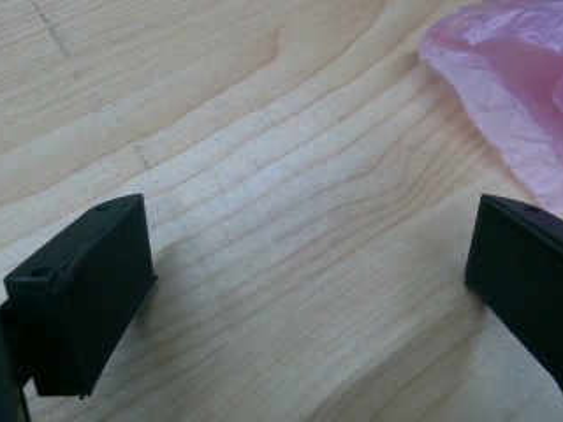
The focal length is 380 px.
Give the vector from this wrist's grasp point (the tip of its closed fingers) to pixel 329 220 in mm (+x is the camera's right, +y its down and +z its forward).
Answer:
(5, -5, -5)

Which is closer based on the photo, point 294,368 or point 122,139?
point 294,368

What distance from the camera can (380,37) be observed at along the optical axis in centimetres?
14.0

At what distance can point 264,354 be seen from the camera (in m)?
0.093

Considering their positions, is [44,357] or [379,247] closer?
[44,357]

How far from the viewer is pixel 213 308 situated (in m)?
0.098

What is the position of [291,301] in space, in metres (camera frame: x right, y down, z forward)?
(0.002, 0.023, 0.099)

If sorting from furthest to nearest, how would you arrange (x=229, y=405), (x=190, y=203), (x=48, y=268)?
1. (x=190, y=203)
2. (x=229, y=405)
3. (x=48, y=268)

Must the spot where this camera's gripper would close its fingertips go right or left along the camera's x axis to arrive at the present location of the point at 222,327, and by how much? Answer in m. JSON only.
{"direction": "left", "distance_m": 0.023}

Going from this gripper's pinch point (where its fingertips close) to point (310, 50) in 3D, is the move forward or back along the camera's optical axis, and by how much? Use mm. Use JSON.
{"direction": "forward", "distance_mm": 23}

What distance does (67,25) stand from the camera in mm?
142

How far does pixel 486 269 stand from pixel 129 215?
0.259ft

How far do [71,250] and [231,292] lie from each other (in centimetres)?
4.4

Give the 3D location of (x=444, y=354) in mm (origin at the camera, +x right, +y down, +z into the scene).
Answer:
(40, 35, 94)

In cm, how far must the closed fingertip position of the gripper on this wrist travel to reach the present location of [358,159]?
2.8

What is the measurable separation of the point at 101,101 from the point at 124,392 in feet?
0.297

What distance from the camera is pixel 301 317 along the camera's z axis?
0.097 meters

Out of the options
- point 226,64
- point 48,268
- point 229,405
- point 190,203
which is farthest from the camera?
point 226,64

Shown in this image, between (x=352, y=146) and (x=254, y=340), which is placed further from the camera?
(x=352, y=146)

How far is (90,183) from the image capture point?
113 millimetres

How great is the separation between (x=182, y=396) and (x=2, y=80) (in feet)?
0.400

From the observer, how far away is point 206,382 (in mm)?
90

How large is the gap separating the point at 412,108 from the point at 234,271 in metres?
0.079

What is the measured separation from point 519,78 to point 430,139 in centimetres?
3.3

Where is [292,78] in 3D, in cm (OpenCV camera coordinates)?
(0.4, -4.5, 13.1)

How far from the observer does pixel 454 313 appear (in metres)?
0.098

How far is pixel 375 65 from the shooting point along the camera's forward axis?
13.4 cm
